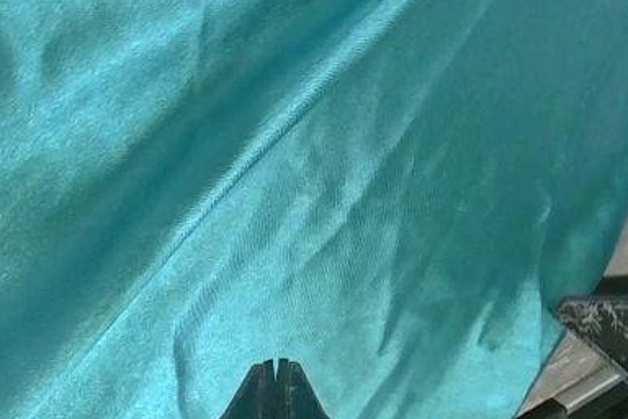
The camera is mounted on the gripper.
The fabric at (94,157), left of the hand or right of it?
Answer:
Pretty sure it's left.
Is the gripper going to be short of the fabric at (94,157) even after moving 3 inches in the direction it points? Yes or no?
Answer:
no
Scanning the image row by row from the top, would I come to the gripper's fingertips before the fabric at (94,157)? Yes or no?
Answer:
No.
